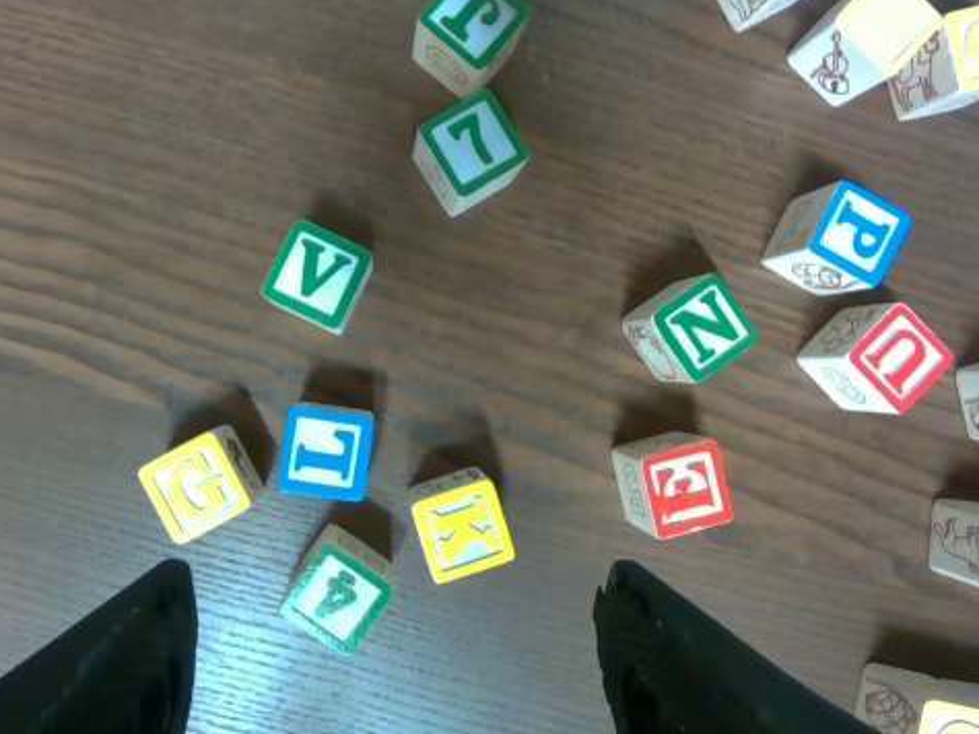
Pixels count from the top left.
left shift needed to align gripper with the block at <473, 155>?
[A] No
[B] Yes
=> A
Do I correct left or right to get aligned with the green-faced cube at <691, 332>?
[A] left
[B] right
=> B
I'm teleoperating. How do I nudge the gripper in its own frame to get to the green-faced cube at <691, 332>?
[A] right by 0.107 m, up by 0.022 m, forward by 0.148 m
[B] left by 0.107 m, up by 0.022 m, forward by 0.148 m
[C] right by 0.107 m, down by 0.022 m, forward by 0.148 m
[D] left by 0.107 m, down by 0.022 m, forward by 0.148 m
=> C
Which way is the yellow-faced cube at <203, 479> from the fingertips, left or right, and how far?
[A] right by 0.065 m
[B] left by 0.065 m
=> B
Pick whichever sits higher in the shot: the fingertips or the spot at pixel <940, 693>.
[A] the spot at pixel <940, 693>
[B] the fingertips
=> B
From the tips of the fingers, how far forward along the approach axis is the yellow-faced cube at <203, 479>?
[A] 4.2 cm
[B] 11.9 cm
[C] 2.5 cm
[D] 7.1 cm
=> B
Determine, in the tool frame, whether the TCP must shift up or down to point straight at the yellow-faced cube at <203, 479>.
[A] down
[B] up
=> A
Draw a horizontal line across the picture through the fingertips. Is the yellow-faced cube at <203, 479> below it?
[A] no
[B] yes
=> A
